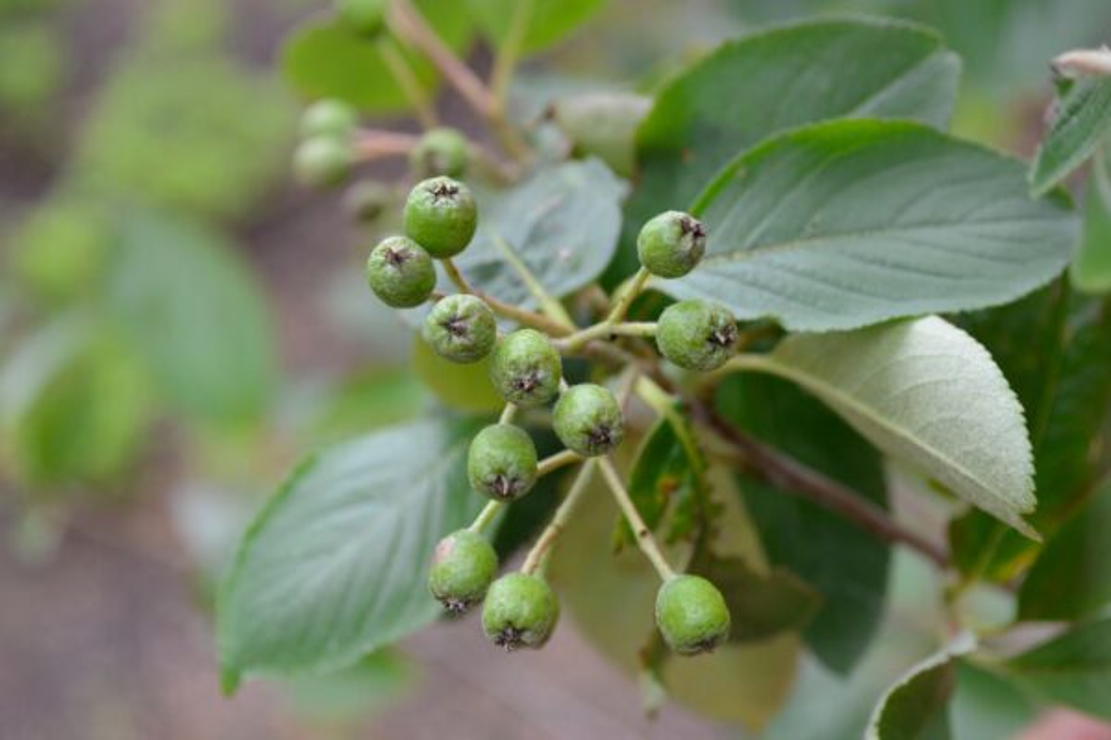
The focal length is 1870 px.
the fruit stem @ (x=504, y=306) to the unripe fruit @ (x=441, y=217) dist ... 1.6cm
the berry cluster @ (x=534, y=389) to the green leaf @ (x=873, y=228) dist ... 4.5cm
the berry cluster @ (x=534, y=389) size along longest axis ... 5.0cm
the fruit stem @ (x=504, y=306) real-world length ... 1.4cm
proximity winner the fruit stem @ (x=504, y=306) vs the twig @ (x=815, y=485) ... The fruit stem
